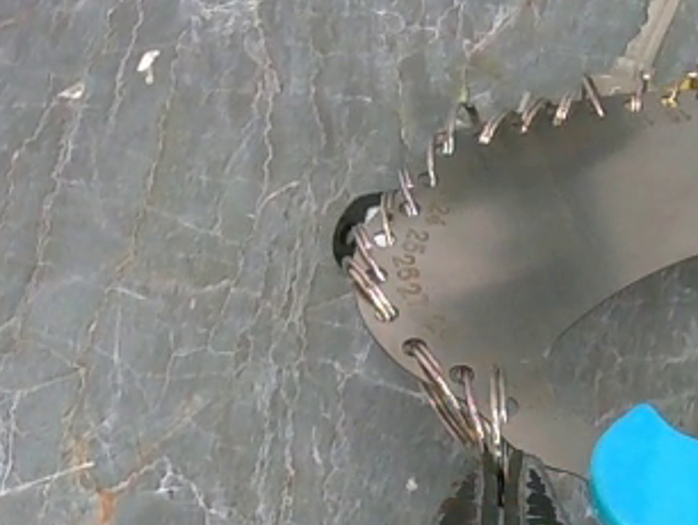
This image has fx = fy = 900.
- Range to the spot at pixel (236, 119)?
(A) 27.8 cm (B) 18.9 cm
- (A) 27.8 cm
- From where the camera stands, is the spot at pixel (450, 268) or the spot at pixel (621, 42) closer?
(A) the spot at pixel (450, 268) (B) the spot at pixel (621, 42)
- (A) the spot at pixel (450, 268)
- Depth to the spot at pixel (658, 478), please.
(A) 13.5 cm (B) 8.7 cm
- (A) 13.5 cm
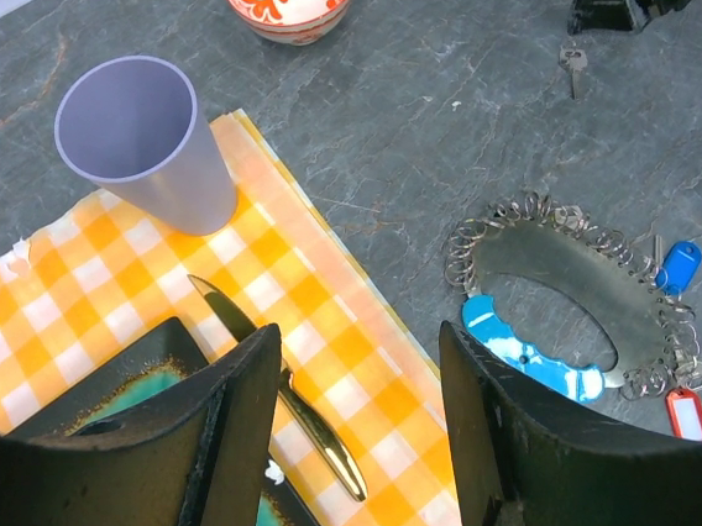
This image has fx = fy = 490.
- Range to the spot at pixel (461, 61)?
(A) 89.0 cm (B) 10.6 cm (C) 21.5 cm (D) 43.8 cm
- (D) 43.8 cm
- From where the camera stands, is the spot at pixel (445, 109) or the spot at pixel (350, 469) closer?
(A) the spot at pixel (350, 469) (B) the spot at pixel (445, 109)
- (A) the spot at pixel (350, 469)
- Depth to the spot at pixel (692, 145), please.
(A) 39.7 cm (B) 73.0 cm
- (A) 39.7 cm
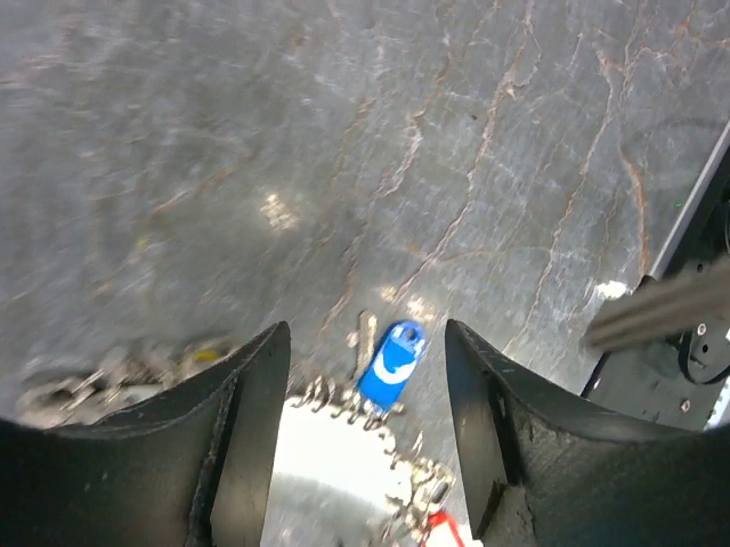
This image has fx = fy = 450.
- Range to the spot at pixel (76, 79)?
(A) 50.3 cm (B) 29.0 cm (C) 16.7 cm (D) 9.6 cm
- (C) 16.7 cm
- Depth to the spot at pixel (220, 352), please.
(A) 41.4 cm (B) 19.3 cm
- (B) 19.3 cm
